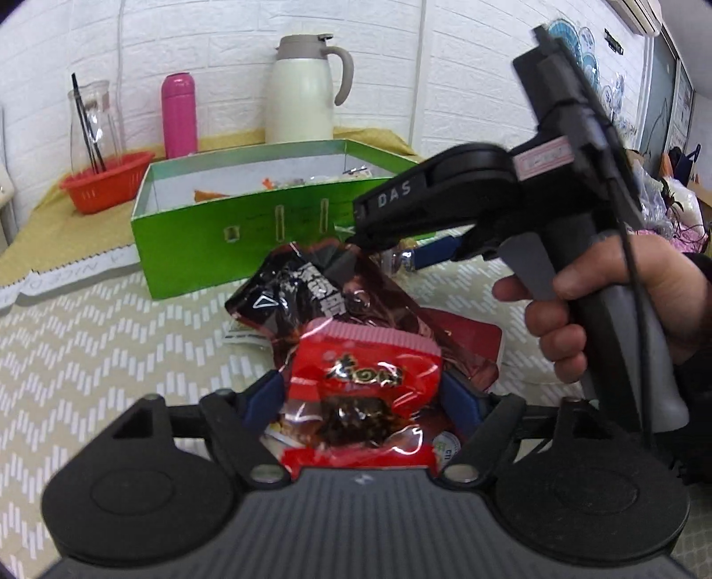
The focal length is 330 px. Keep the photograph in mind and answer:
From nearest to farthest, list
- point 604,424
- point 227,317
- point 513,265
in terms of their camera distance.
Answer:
point 604,424 < point 513,265 < point 227,317

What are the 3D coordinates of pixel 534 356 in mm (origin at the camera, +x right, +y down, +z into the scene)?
(112, 40, 200)

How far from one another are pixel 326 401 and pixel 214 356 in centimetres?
9.1

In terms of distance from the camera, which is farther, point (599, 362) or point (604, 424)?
point (599, 362)

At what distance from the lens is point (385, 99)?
2.219ft

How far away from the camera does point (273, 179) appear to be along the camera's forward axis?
1.346 feet

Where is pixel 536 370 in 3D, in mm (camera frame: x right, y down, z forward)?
(108, 47, 189)

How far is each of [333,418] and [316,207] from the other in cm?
17.0

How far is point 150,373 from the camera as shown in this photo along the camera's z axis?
161mm

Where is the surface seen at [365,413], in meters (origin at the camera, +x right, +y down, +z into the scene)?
(-0.001, 0.046, 0.125)

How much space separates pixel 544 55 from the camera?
9.9cm

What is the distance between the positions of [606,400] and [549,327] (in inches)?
1.71

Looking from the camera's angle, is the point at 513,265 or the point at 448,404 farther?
the point at 513,265

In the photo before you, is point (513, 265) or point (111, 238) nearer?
point (513, 265)

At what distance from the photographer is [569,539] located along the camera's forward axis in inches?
1.40

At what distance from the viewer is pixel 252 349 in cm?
18.7

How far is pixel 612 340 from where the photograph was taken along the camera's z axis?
106 millimetres

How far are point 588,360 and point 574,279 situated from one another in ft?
0.126

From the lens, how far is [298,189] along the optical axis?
0.757ft

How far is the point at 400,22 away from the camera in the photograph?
571 mm

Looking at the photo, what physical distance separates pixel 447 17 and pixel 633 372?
0.889 meters

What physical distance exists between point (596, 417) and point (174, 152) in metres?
0.614

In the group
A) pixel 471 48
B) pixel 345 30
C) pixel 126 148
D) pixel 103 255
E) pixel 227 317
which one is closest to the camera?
pixel 227 317
